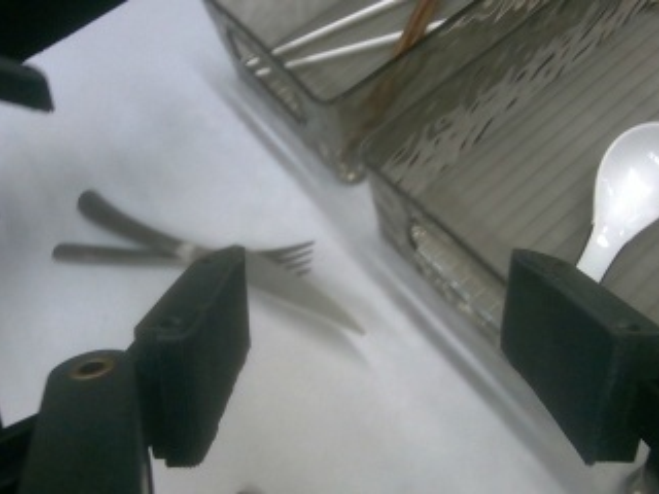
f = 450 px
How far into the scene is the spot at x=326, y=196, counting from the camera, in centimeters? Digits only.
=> 28.7
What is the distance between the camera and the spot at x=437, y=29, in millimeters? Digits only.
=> 225
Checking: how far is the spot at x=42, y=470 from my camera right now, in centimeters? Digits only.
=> 4.9
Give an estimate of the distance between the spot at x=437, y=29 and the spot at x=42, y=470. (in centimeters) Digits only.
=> 23.8
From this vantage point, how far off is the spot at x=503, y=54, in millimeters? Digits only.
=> 228
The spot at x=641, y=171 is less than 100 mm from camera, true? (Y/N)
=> N
